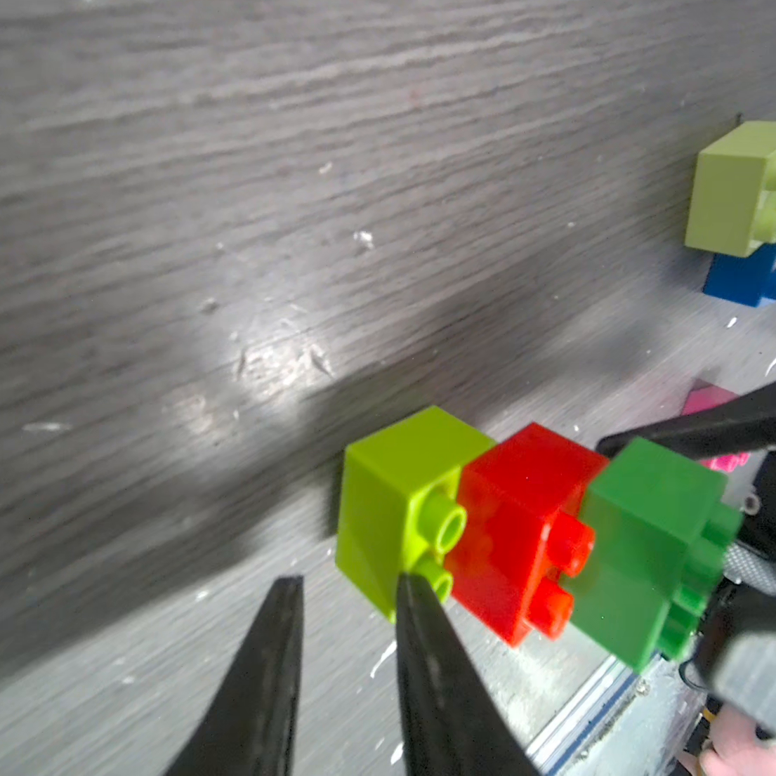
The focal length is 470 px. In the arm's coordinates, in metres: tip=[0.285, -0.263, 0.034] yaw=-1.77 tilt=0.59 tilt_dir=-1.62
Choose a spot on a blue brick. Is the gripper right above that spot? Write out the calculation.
Blue brick: pixel (772, 262)
Where the gripper would land: (297, 544)
Error right in the picture ≈ 0.183 m
Error up in the picture ≈ 0.042 m
Picture right, in the arm's axes = (cos(yaw), sin(yaw)) = (cos(-1.77), sin(-1.77)) = (-0.198, -0.980)
Picture up, in the arm's axes = (-sin(yaw), cos(yaw)) = (0.980, -0.198)
Move = error right * picture right + error up * picture up = 0.183 * (-0.198, -0.980) + 0.042 * (0.980, -0.198) = (0.005, -0.188) m
Target = tip + move = (0.285, -0.263) + (0.005, -0.188) = (0.290, -0.451) m
Distance to move = sqrt(0.005^2 + (-0.188)^2) = 0.188 m
Lined up (within 0.02 m)? 0.188 >= 0.02, so no
